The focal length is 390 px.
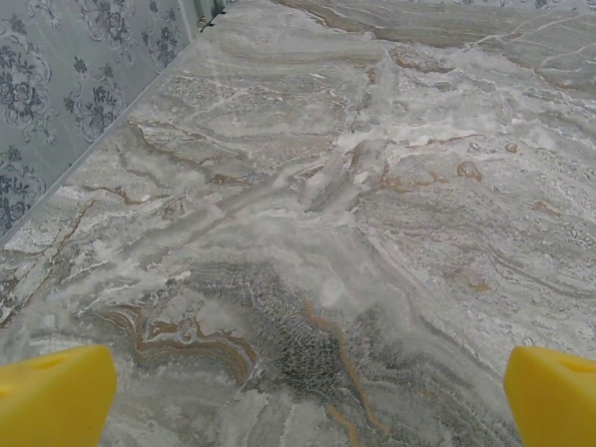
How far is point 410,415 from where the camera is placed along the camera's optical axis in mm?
144

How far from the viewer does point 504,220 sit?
19.7 cm

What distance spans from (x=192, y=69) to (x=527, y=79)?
0.829 ft

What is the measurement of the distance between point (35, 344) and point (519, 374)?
0.191 m

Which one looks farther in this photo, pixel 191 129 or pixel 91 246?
pixel 191 129

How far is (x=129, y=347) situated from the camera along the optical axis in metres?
0.171

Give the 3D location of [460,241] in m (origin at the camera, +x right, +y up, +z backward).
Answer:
(0.079, -0.009, -0.191)

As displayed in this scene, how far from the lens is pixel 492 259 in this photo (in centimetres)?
18.3

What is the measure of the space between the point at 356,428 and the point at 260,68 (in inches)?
10.37

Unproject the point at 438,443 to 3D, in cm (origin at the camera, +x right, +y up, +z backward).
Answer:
(5.0, -7.8, -13.8)

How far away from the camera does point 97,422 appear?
0.292 ft

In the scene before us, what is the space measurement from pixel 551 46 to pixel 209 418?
34.4 centimetres

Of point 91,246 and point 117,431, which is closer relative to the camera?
point 117,431

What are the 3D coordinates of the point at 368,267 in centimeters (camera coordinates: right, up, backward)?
(3.3, -2.1, -18.6)

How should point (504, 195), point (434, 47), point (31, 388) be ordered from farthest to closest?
point (434, 47), point (504, 195), point (31, 388)

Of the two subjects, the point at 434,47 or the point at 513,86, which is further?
the point at 434,47

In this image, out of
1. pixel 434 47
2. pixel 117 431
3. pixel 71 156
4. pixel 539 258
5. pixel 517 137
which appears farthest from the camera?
pixel 71 156

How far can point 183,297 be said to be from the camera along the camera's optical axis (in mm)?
185

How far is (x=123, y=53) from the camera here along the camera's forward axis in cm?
36.1

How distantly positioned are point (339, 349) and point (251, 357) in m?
0.036

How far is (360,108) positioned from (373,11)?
6.02 inches

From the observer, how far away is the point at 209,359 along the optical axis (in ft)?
0.542

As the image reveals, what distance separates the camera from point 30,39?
0.276 m
